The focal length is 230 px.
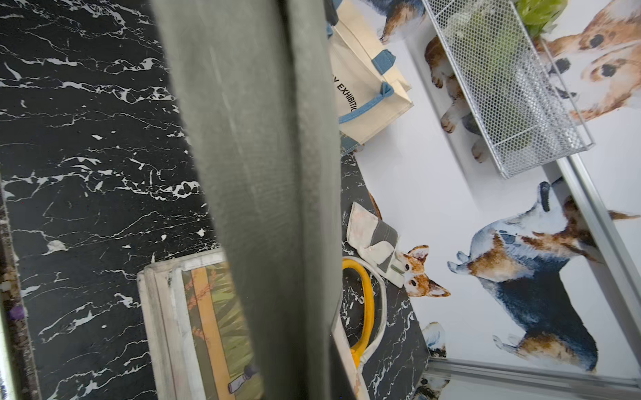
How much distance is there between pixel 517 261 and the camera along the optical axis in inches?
21.63

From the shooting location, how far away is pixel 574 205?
478 mm

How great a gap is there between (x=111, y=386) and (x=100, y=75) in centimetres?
38.6

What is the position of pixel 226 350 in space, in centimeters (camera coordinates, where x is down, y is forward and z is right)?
(19.1, 30.4, -12.8)

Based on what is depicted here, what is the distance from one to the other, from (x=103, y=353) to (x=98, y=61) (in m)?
0.375

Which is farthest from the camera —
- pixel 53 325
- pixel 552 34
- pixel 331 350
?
pixel 552 34

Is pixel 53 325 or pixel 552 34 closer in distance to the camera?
pixel 53 325

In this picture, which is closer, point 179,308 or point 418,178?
point 179,308

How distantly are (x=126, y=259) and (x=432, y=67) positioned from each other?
730 millimetres

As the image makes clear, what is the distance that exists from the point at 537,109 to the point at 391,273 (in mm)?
444

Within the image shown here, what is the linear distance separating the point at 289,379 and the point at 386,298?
576mm

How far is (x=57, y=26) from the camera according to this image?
310mm

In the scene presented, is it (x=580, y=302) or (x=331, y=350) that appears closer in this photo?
(x=331, y=350)

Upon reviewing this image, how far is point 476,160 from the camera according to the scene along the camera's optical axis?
57.0 cm

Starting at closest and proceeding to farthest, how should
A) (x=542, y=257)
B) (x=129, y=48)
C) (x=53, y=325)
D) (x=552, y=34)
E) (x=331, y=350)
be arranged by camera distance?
(x=331, y=350) < (x=53, y=325) < (x=129, y=48) < (x=552, y=34) < (x=542, y=257)

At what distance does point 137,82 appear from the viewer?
1.171ft

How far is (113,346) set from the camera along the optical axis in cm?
25.1

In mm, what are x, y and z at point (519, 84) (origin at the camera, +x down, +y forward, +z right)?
(-188, 416, 345)

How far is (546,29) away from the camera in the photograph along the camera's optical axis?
16.31 inches

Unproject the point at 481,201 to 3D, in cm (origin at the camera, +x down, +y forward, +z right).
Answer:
(0.4, 57.6, 39.0)

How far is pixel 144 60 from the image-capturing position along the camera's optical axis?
376 millimetres

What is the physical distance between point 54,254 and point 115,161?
0.410ft

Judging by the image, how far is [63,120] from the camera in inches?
11.05
